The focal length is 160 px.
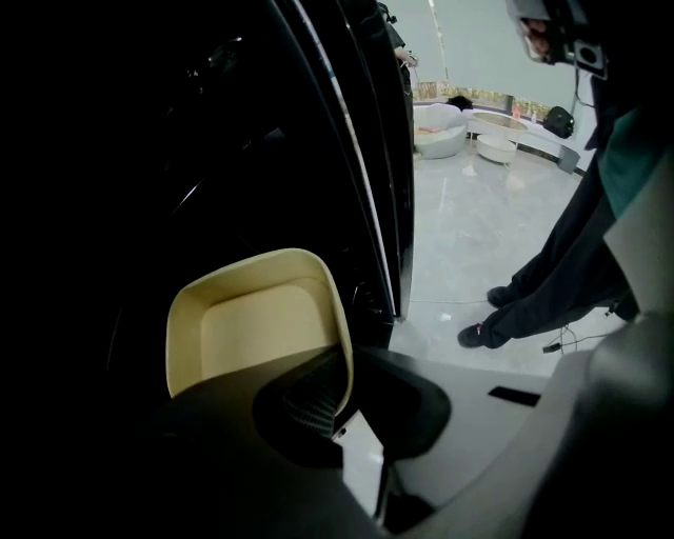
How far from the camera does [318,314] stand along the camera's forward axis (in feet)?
0.419

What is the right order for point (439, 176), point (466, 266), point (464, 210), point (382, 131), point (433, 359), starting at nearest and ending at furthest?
point (382, 131) → point (433, 359) → point (466, 266) → point (464, 210) → point (439, 176)

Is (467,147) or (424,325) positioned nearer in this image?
(424,325)

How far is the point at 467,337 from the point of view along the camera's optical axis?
0.636 metres

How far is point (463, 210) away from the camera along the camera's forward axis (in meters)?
1.004

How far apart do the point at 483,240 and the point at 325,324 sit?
125.4cm

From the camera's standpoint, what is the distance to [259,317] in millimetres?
132

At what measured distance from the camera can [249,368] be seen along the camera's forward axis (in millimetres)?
120

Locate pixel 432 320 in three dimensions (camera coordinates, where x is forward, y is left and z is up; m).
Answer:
(0.768, -0.510, -0.283)

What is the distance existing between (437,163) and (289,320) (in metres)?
2.018

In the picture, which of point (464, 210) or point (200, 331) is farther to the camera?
point (464, 210)

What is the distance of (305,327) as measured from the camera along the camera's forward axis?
12.7 centimetres

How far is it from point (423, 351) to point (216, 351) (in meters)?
0.890

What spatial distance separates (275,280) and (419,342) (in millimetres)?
868

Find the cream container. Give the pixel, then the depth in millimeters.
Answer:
(253, 326), 130 millimeters

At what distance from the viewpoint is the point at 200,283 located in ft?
0.389

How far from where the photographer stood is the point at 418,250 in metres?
0.986

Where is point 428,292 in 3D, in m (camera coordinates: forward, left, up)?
(0.845, -0.519, -0.136)
